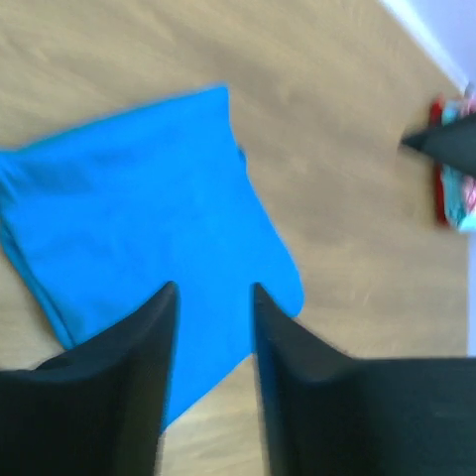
left or right to line up w/ the cloth at x=130, y=202? Reply in plain English. Left, judging by the image.
